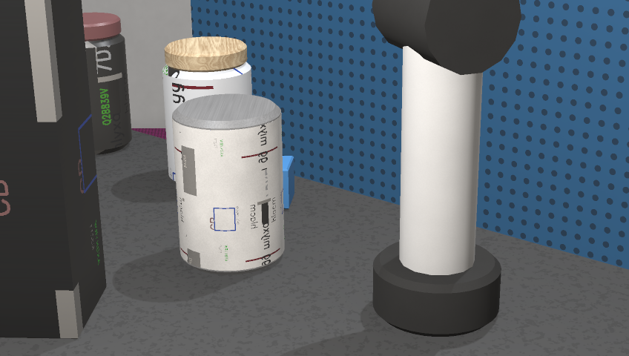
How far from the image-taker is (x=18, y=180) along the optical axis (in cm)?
60.5

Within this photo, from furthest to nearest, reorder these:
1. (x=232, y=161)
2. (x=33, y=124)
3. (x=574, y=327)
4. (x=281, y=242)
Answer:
(x=281, y=242) > (x=232, y=161) > (x=574, y=327) > (x=33, y=124)

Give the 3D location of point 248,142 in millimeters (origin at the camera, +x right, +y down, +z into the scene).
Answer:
(-43, -23, 689)

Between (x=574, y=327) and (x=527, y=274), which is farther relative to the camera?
(x=527, y=274)

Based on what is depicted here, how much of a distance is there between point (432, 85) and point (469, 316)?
0.142 m

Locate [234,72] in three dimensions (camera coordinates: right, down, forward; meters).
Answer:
(-0.064, -0.085, 0.849)

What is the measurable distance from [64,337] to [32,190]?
96 mm

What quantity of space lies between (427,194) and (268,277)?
0.492 ft

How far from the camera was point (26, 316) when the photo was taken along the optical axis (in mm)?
635

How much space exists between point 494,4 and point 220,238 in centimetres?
24.8

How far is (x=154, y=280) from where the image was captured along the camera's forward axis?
715 mm

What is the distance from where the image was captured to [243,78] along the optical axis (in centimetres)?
85.6

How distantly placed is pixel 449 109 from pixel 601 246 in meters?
0.447

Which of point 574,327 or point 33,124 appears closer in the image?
point 33,124

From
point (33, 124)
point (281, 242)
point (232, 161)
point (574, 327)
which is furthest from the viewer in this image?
point (281, 242)

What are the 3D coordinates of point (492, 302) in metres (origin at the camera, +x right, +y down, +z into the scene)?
(0.109, 0.076, 0.642)

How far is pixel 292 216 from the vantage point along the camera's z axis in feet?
2.695

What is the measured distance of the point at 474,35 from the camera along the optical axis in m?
0.579

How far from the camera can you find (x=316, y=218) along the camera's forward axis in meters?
0.817

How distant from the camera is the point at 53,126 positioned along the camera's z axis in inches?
23.34

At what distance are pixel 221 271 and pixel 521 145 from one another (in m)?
0.411

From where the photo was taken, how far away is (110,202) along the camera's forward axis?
0.855 meters

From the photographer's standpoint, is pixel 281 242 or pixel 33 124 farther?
pixel 281 242
